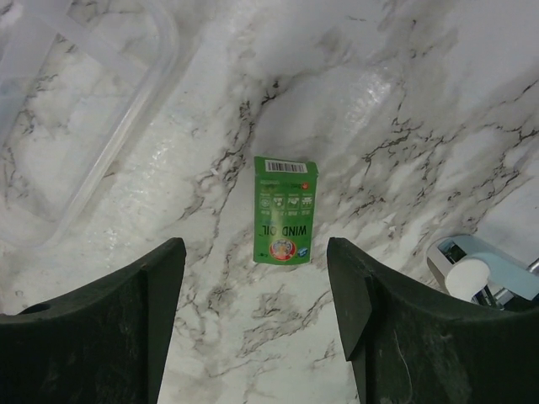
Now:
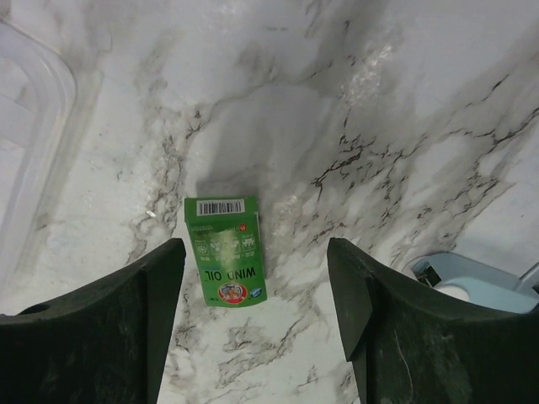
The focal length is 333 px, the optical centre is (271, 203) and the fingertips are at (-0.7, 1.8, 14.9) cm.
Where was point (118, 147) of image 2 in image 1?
[199, 106]
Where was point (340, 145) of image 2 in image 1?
[392, 126]
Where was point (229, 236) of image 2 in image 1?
[291, 193]
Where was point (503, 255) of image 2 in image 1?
[517, 242]
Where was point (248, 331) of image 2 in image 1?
[279, 298]
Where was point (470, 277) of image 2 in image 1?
[493, 253]
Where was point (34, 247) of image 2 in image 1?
[97, 193]
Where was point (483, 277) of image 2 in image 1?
[502, 256]
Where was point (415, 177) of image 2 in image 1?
[451, 162]
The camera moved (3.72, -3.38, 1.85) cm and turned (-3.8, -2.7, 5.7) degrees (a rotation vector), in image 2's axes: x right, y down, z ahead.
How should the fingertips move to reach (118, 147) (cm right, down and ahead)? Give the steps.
Match in image 1: (199, 106)
Lens distortion: small
Corrected for the turn = (199, 106) rotated by (3.8, 2.7, -5.7) degrees = (203, 90)
Disparity in x = 203 - 118 = 85 px
Pixels from centre = 203 - 271 = -68 px
Depth = (focal length * move right - pixels from centre * move ahead) / disparity = (333 * 3.72 - (-68) * 1.85) / 85 = (1238.76 - (-125.8)) / 85 = 1364.56 / 85 = 16.1 cm
Right of the camera = (x - centre x) * depth / focal length = (118 - 271) * 16.1 / 333 = -7.4 cm
Down from the camera = (y - centre y) * depth / focal length = (147 - 203) * 16.1 / 333 = -2.7 cm
From the fingertips = (right, down, depth) - fingertips = (-7.4, -2.7, 16.1) - (-0.7, 1.8, 14.9) = (-6.7, -4.5, 1.2) cm
Between the fingers? no
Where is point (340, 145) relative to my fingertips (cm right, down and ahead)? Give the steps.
Match in image 1: (392, 126)
Lens distortion: small
Corrected for the turn = (392, 126) rotated by (3.8, 2.7, -5.7) degrees = (403, 88)
Disparity in x = 403 - 340 = 63 px
Pixels from centre = 403 - 271 = 132 px
Depth = (focal length * move right - pixels from centre * move ahead) / disparity = (333 * 3.72 - 132 * 1.85) / 63 = (1238.76 - 244.2) / 63 = 994.56 / 63 = 15.8 cm
Right of the camera = (x - centre x) * depth / focal length = (340 - 271) * 15.8 / 333 = 3.3 cm
Down from the camera = (y - centre y) * depth / focal length = (145 - 203) * 15.8 / 333 = -2.8 cm
From the fingertips = (right, down, depth) - fingertips = (3.3, -2.8, 15.8) - (-0.7, 1.8, 14.9) = (4.0, -4.6, 0.9) cm
Between the fingers? no
